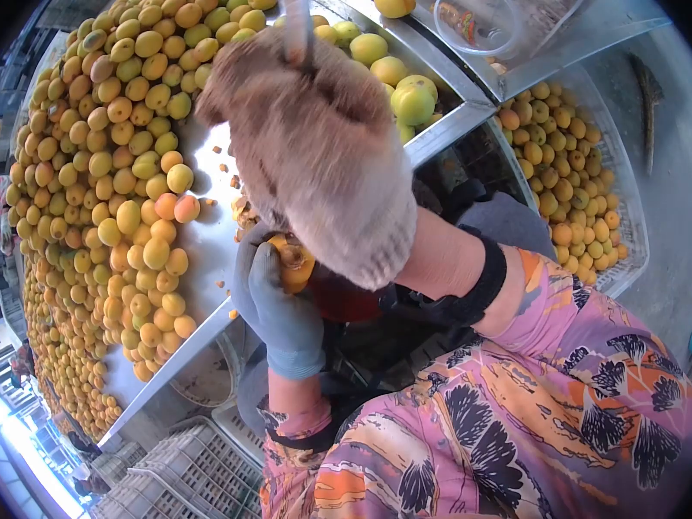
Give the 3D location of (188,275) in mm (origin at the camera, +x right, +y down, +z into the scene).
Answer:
(-250, 24, 370)

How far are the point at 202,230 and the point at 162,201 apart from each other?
8.2 centimetres

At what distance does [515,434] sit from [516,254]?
0.126m

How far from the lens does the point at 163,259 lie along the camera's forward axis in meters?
0.316

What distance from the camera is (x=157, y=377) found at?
37.1 centimetres

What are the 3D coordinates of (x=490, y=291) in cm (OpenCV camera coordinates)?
(8.8, 1.9, 14.5)

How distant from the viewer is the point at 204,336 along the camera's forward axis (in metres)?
0.318

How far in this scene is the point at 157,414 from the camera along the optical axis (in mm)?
1129

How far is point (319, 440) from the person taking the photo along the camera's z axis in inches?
9.90

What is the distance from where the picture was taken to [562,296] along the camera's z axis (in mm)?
148

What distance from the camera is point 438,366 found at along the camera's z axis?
0.805ft

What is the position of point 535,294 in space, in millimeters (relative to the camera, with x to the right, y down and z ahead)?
(130, 23, 148)

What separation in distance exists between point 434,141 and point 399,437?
0.274 m

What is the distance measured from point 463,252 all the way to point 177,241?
1.318ft

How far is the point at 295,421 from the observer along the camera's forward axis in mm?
228

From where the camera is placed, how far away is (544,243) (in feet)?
0.679

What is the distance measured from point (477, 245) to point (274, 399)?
0.748ft
